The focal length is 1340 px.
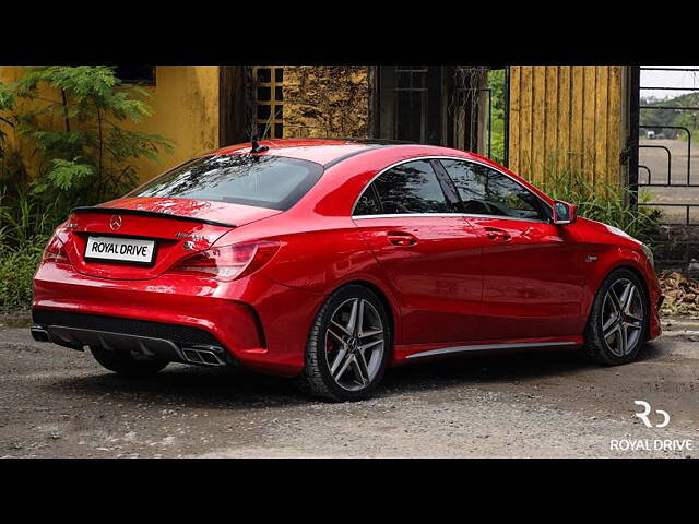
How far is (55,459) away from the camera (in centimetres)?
615

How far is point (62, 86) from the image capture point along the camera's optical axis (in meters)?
12.8

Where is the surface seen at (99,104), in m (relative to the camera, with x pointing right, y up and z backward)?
(-2.44, 1.55, -13.10)

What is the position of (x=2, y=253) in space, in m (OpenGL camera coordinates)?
(-3.21, 0.08, -12.37)

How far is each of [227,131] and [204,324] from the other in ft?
25.9

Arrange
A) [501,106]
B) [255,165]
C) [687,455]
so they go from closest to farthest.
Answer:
[687,455] → [255,165] → [501,106]

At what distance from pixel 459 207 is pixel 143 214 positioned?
2166 mm

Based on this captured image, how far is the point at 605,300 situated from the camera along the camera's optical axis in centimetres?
941

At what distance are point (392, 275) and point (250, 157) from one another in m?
1.17

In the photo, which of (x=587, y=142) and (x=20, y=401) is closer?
(x=20, y=401)

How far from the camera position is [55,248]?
303 inches

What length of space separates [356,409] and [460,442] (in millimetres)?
907

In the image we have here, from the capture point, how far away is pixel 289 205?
24.6 feet

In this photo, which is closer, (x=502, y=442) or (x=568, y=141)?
(x=502, y=442)

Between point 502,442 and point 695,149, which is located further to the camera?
point 695,149

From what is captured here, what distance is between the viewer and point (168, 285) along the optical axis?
7117mm

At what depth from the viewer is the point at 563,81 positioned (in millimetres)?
14273

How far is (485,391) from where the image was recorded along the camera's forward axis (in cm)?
823

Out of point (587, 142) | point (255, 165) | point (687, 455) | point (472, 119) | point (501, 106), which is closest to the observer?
point (687, 455)

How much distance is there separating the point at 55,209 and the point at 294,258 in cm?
612

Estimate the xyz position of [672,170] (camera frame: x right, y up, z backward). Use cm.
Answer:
(633, 179, -2623)

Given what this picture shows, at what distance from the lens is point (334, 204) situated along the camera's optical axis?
7.69 metres

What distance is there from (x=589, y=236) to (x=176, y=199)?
3097mm
